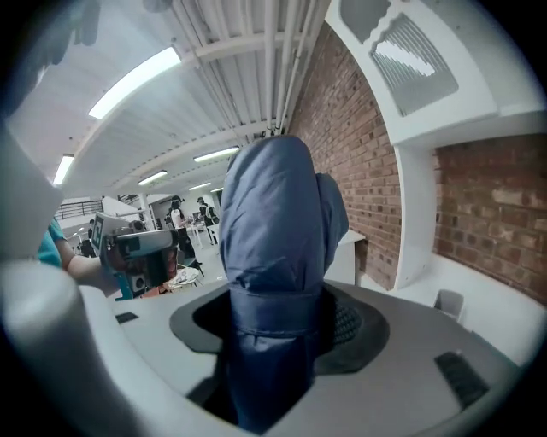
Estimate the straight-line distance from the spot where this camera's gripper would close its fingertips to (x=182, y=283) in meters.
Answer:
1.741

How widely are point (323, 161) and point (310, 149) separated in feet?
1.323

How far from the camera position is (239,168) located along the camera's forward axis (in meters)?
0.097

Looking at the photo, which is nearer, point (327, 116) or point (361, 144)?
point (361, 144)

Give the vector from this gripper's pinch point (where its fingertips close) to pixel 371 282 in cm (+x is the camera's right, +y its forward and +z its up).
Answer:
(82.5, 80.3, -48.5)

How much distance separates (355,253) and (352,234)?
24.6 centimetres

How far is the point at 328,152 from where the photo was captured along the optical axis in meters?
1.211

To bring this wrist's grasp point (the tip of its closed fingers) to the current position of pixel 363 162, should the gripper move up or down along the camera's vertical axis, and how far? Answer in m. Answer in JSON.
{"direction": "up", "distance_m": 0.463}

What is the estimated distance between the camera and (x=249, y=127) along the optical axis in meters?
2.529

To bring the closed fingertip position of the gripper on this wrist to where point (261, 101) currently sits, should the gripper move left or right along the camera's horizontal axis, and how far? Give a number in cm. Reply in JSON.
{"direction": "left", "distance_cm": 27.0}

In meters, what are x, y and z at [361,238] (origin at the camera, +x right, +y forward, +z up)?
(0.676, 0.925, -0.149)

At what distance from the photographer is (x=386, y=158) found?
57.3 cm

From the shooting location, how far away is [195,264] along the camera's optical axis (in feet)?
6.728

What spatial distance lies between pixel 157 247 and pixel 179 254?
2.126 meters

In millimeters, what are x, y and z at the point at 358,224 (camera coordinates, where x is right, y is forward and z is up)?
(711, 1017, -35)

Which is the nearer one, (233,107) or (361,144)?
(361,144)

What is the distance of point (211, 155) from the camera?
2.830m

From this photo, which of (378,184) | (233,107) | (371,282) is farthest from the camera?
(233,107)

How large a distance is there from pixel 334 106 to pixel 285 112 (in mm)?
1206

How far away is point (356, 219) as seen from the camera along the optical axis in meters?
1.030

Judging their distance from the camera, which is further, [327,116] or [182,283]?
[182,283]

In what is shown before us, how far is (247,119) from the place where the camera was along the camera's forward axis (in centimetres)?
233.1

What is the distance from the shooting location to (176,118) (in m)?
1.578

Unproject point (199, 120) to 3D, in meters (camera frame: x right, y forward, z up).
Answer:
(-1.472, 1.900, 1.901)

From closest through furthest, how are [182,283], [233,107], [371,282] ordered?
[371,282] < [182,283] < [233,107]

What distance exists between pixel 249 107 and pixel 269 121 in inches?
20.85

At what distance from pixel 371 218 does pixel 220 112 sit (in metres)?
2.828
